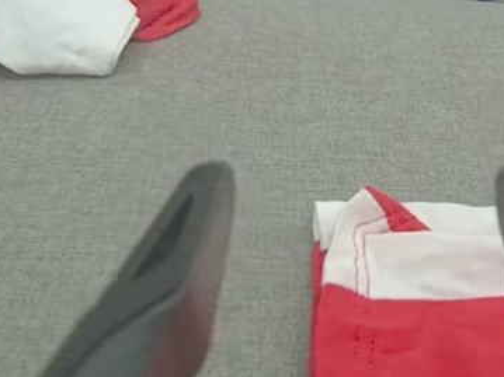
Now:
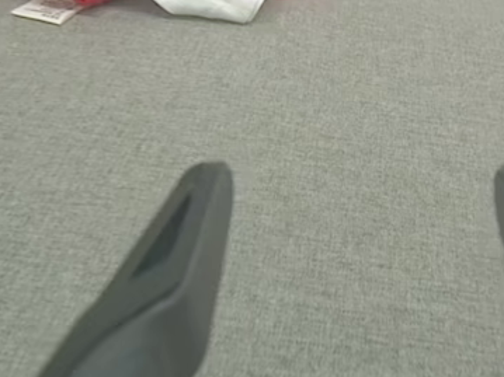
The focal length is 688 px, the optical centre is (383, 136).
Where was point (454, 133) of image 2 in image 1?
[331, 176]
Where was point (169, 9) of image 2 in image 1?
[16, 70]
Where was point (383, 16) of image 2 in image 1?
[258, 49]
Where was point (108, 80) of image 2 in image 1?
out of view
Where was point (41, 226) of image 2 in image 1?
out of view
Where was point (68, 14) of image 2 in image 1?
out of view
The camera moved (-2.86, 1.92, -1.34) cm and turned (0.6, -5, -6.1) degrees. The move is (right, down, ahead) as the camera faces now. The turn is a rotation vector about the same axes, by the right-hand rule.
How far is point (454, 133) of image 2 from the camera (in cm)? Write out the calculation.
Match in image 1: (331, 176)
Lens distortion: small
Corrected for the turn = (331, 176) rotated by (-0.6, 5, 6.1) degrees = (387, 181)
Shift in x = 387 − 454 = -67 px
Pixels from centre = 387 − 383 = 4 px
Depth = (focal length × move right − pixels from centre × move ahead) ÷ shift = (688 × (-2.86) − 4 × (-1.34)) ÷ (-67) = (-1967.68 − (-5.36)) ÷ (-67) = -1962.32 ÷ (-67) = 29.3 cm
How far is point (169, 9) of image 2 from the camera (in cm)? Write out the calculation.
Match in image 1: (16, 70)
Lens distortion: small
Corrected for the turn = (16, 70) rotated by (-0.6, 5, 6.1) degrees = (98, 46)
Shift in x = 98 − 169 = -71 px
Pixels from centre = 98 − 383 = -285 px
Depth = (focal length × move right − pixels from centre × move ahead) ÷ shift = (688 × (-2.86) − (-285) × (-1.34)) ÷ (-71) = (-1967.68 − 381.9) ÷ (-71) = -2349.58 ÷ (-71) = 33.1 cm
